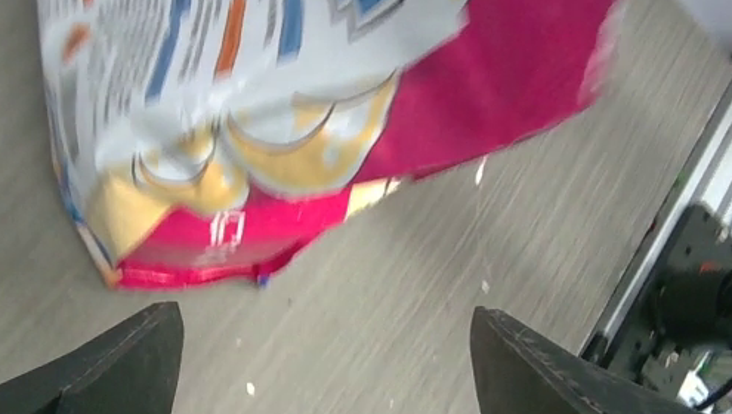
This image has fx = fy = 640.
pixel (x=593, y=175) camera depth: 53.5 cm
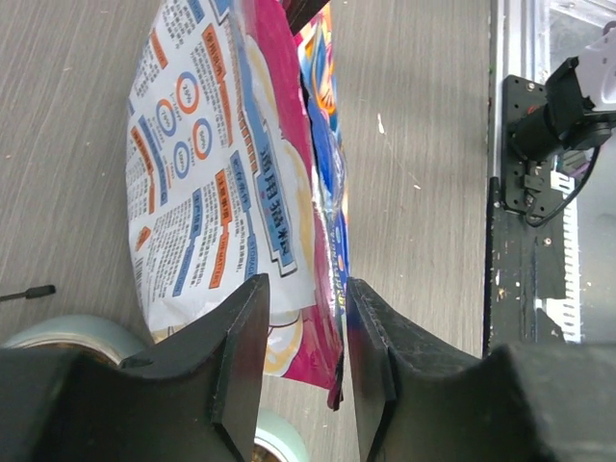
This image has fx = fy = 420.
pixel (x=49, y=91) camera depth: 42.1 cm
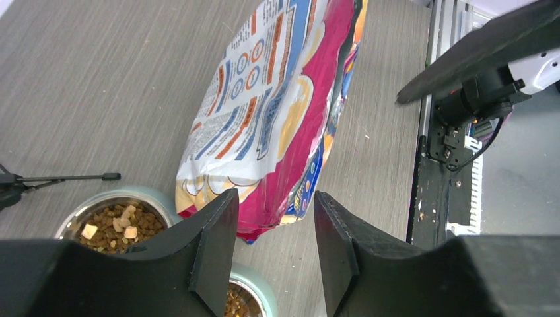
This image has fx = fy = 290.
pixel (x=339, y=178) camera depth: 46.9 cm
